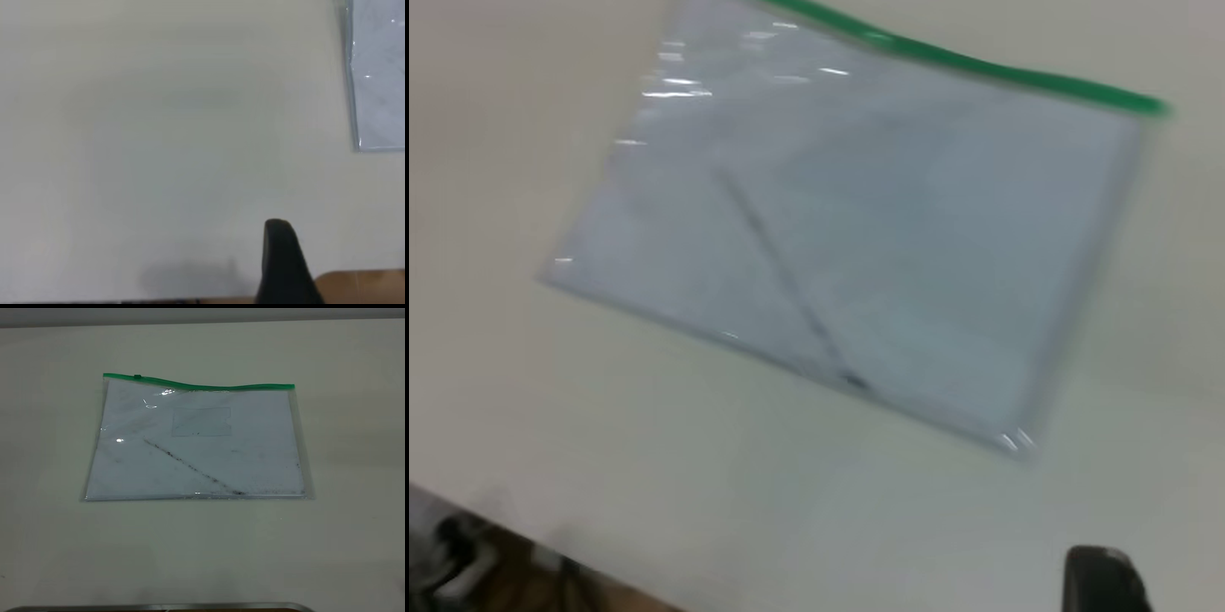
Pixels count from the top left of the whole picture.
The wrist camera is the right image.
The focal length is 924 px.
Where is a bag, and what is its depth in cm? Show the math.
Pixel: (865, 244)
Edge pixels: (636, 113), (1088, 279)
Apparent size = √((1088 - 636)² + (279 - 113)²) = 482 px
Real size ≈ 30.2 cm
Distance from the camera = focal length × real size / apparent size = 924 × 30.2 / 482 = 57.9 cm
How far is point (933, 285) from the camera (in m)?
0.522
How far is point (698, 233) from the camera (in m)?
0.557
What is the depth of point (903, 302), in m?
0.521
